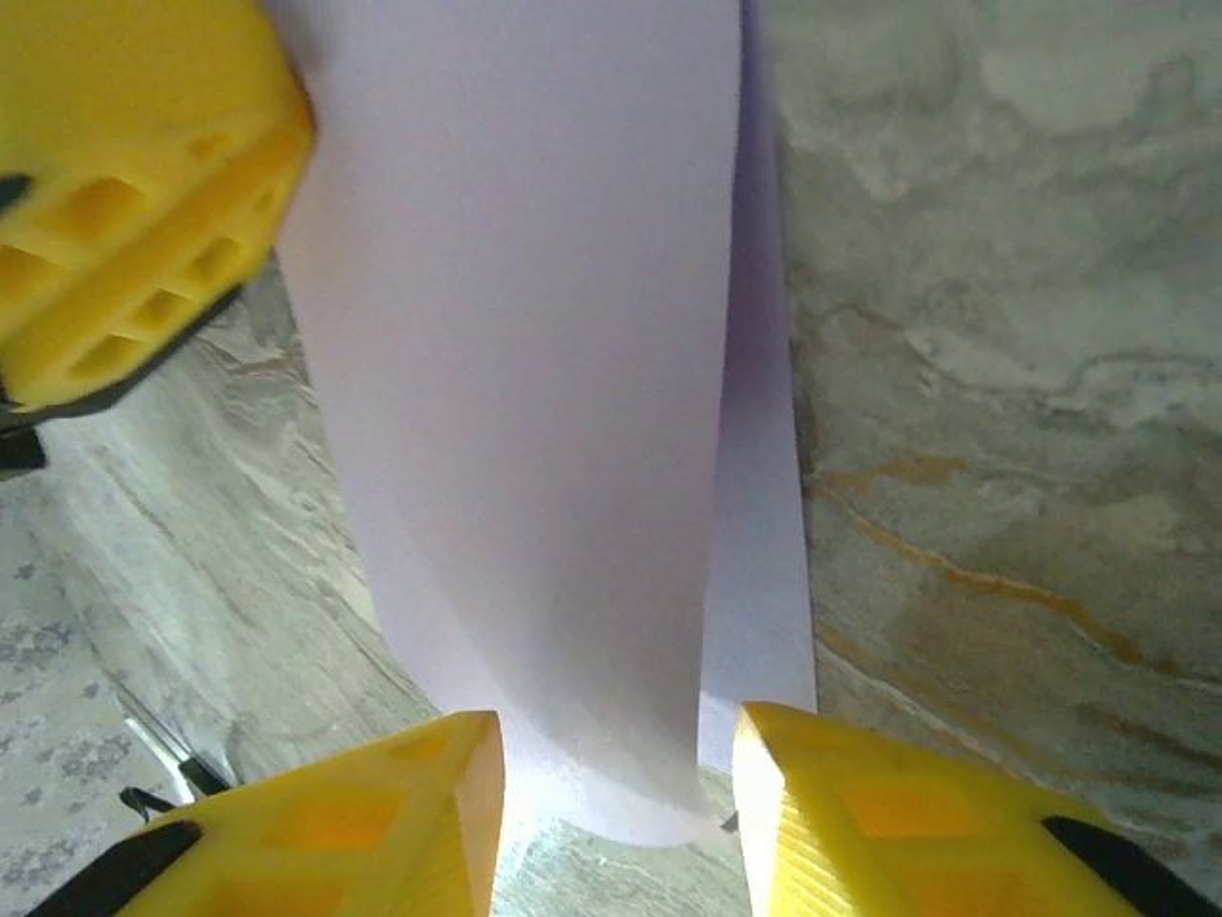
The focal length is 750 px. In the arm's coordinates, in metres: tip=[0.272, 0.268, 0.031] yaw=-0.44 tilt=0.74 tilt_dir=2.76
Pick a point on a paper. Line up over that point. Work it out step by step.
Paper: at (506, 239)
Spot straight below the gripper: (696, 673)
Offset right in the picture: about -0.030 m
Offset up in the picture: about 0.057 m
Picture right, in the arm's axes = (cos(yaw), sin(yaw)) = (cos(-0.44), sin(-0.44)) = (0.905, -0.426)
Picture up, in the arm's axes = (-sin(yaw), cos(yaw)) = (0.426, 0.905)
Move = offset right * picture right + offset up * picture up = -0.030 * (0.905, -0.426) + 0.057 * (0.426, 0.905) = (-0.003, 0.064) m
New position = tip + move = (0.272, 0.268) + (-0.003, 0.064) = (0.269, 0.332) m
Length of the move = sqrt((-0.003)^2 + 0.064^2) = 0.064 m
Already lined up (within 0.02 m)? 0.064 >= 0.02, so no
